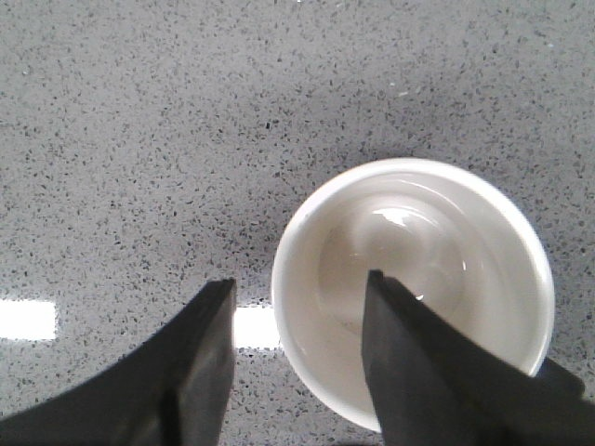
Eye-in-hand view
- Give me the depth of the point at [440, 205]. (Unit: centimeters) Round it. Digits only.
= 23
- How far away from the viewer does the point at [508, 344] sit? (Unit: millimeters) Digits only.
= 167
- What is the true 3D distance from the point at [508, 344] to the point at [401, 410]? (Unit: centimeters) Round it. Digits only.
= 9
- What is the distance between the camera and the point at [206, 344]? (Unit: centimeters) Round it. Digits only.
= 9
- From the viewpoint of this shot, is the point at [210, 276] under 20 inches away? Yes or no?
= yes
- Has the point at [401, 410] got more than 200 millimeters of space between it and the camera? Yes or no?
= no
